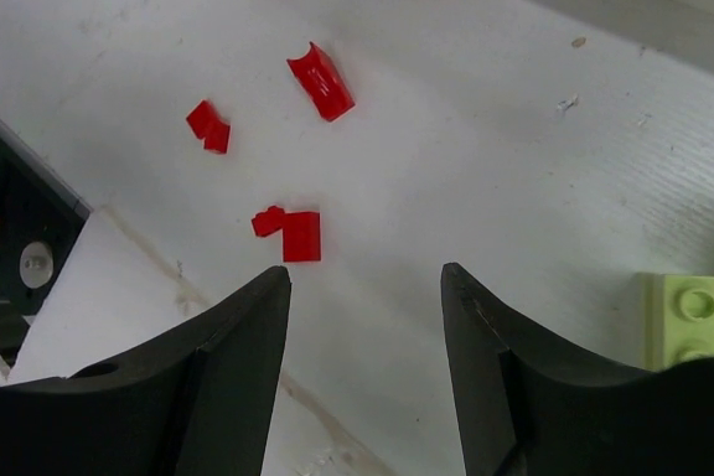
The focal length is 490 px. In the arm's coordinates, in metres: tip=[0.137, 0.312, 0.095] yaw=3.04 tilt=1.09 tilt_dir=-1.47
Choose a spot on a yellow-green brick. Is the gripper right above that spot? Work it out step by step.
Yellow-green brick: at (708, 321)
Where the gripper would land: (432, 281)
Gap right in the image ≈ 0.092 m
Gap up in the image ≈ -0.014 m
Image right, in the arm's axes = (cos(yaw), sin(yaw)) = (cos(3.04), sin(3.04)) = (-0.995, 0.101)
Image up, in the arm's axes = (-sin(yaw), cos(yaw)) = (-0.101, -0.995)
Move = gap right × image right + gap up × image up = 0.092 × (-0.995, 0.101) + (-0.014) × (-0.101, -0.995) = (-0.090, 0.023) m
Goal = tip + move = (0.137, 0.312) + (-0.090, 0.023) = (0.047, 0.335) m
Distance to move = √((-0.090)² + 0.023²) = 0.093 m
Lined up (within 0.02 m)? 0.093 ≥ 0.02, so no
